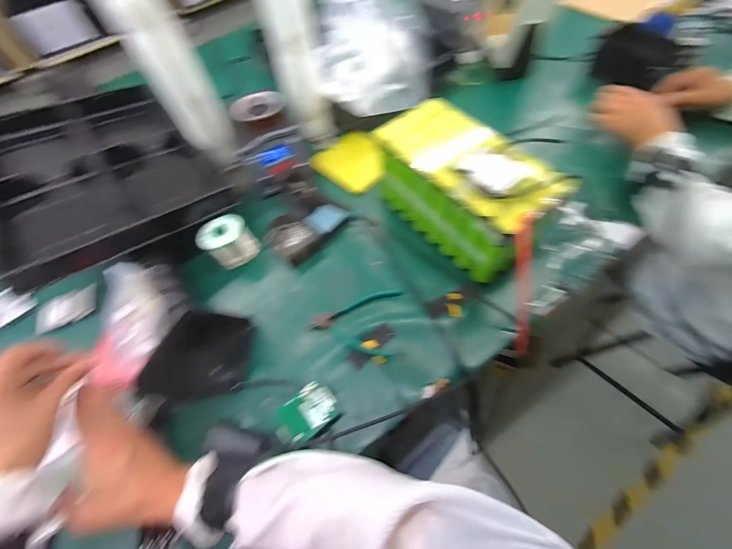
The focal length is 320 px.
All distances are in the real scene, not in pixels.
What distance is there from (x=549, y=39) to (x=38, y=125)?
1129mm

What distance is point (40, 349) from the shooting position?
0.335 meters

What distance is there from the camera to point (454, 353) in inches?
18.89

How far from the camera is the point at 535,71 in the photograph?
824 mm

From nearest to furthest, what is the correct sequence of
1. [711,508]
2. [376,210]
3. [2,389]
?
1. [2,389]
2. [376,210]
3. [711,508]

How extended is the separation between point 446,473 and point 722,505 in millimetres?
1121

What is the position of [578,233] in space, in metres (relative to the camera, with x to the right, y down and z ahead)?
(0.390, -0.075, 0.594)

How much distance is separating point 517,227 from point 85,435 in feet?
1.786

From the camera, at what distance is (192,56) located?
0.535 meters

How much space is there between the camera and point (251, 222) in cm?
65.1

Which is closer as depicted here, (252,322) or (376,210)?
(252,322)

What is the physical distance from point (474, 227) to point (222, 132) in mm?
506

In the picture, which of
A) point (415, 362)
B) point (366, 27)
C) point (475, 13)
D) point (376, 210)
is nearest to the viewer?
point (415, 362)

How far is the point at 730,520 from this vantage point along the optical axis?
0.981 m

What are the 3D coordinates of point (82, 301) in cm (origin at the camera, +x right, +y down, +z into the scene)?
(-51.8, 4.9, 59.5)

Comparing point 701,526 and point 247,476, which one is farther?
point 701,526

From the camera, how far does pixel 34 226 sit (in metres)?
0.525

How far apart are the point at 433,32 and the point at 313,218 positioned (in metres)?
0.599

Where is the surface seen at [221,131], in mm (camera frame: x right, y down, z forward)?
(-277, -275, 624)

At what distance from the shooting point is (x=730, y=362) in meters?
0.730

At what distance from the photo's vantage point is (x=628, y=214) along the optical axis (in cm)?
58.5

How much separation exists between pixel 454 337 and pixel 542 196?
231 mm

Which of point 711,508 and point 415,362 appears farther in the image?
point 711,508
